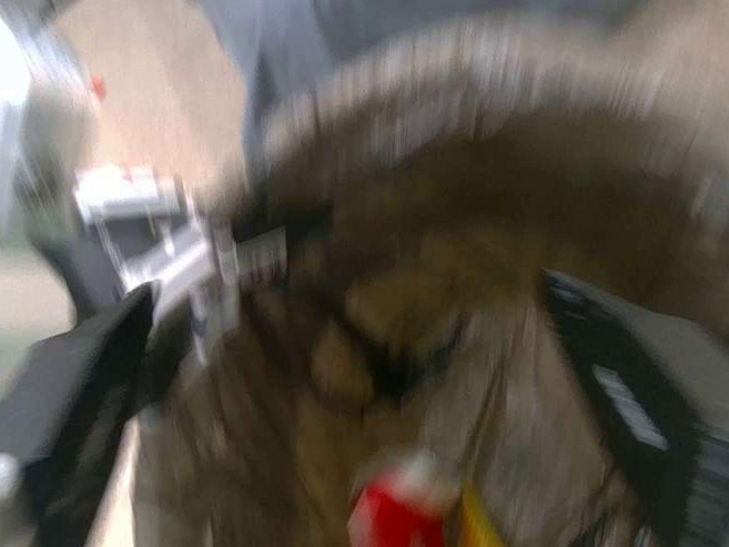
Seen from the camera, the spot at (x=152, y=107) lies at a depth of 47.3 in.
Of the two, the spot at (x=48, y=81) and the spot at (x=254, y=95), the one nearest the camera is the spot at (x=48, y=81).
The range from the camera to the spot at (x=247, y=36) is 24.0 in.
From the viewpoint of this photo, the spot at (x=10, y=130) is 11.0 in away.
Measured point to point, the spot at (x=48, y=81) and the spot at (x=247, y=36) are 13.8 in apart.
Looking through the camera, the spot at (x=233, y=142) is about 40.8 in away.
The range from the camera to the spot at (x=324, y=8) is 23.0 in.
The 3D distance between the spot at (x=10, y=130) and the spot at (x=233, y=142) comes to 30.4 in.
